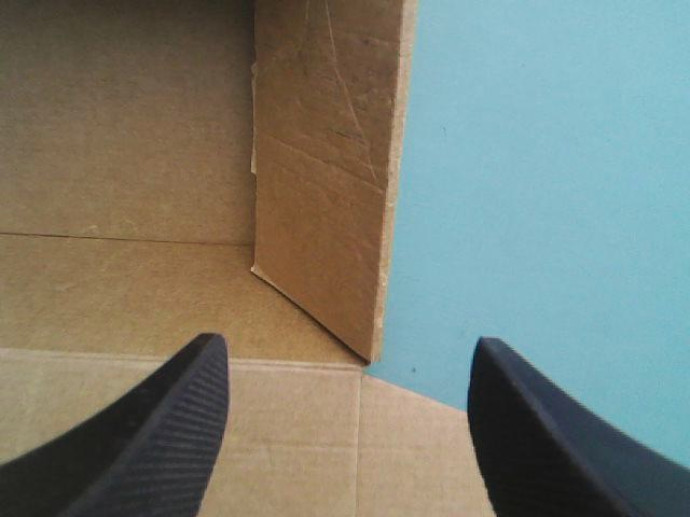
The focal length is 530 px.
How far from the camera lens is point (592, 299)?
1.075 ft

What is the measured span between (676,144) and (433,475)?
0.287 meters

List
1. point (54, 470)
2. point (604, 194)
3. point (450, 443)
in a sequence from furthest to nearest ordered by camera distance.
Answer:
1. point (604, 194)
2. point (450, 443)
3. point (54, 470)

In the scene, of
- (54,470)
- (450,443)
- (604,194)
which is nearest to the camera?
(54,470)

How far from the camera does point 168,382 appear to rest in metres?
0.094

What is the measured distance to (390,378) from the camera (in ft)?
0.973

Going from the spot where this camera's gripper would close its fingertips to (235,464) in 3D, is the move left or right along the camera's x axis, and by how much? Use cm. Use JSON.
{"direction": "left", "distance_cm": 5.4}

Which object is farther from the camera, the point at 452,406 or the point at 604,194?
the point at 604,194

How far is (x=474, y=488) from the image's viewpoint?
0.912ft

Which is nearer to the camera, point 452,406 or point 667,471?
point 667,471

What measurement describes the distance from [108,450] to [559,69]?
0.417 meters

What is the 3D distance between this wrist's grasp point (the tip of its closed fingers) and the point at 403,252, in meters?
0.214

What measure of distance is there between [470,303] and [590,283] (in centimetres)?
7.8

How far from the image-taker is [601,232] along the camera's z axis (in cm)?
34.8

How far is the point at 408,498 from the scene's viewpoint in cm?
27.2

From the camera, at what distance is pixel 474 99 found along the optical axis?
1.281ft

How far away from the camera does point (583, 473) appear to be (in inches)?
2.77

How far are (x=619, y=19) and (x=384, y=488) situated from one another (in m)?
0.399

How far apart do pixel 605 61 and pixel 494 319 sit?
23.5 cm

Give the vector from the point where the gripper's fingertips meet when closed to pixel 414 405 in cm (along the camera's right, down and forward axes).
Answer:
(3.7, 6.2, 16.9)

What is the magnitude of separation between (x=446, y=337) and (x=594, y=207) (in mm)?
140

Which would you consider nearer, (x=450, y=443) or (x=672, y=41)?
(x=450, y=443)

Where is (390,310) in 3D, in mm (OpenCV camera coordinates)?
(28, 46, 315)

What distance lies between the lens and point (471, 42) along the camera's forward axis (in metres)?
0.415

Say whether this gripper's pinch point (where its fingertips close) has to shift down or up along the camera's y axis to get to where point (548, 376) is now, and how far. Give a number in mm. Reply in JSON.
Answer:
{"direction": "down", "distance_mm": 50}

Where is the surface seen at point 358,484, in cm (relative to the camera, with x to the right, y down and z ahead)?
(0.7, 12.7, 27.1)

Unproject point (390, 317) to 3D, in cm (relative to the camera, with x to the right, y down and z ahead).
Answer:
(2.8, 4.9, 31.3)
